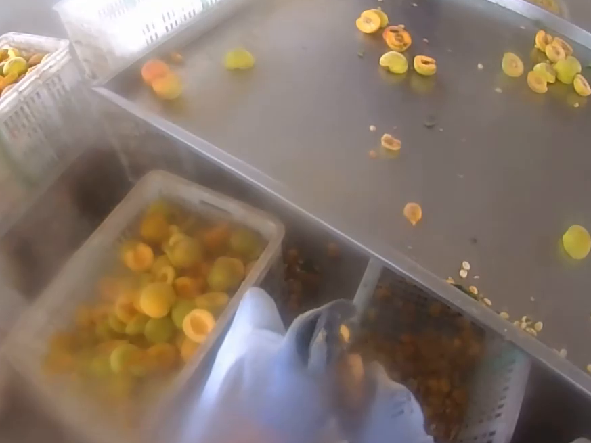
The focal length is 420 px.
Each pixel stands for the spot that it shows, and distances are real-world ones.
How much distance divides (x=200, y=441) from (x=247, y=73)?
2.402ft

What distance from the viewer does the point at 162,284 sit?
72.5 cm

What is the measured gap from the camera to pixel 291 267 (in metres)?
1.038

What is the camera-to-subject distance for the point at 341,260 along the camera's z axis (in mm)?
1082

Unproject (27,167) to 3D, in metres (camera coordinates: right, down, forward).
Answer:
(-0.626, -0.127, 0.825)

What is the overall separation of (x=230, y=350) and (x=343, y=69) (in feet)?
2.136

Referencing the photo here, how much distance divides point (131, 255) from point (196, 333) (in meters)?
0.241

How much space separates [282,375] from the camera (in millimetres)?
344

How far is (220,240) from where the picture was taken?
2.813ft

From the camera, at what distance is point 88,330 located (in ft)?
2.495

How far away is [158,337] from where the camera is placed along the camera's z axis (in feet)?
2.384

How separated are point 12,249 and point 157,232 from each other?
458 millimetres

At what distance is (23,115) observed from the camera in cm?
75.5

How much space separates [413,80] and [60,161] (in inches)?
34.02

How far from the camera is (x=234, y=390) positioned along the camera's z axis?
1.540 ft

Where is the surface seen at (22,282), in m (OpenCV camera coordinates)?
(-0.796, 0.194, 1.028)

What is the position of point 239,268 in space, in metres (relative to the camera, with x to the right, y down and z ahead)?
(-0.109, 0.091, 0.799)
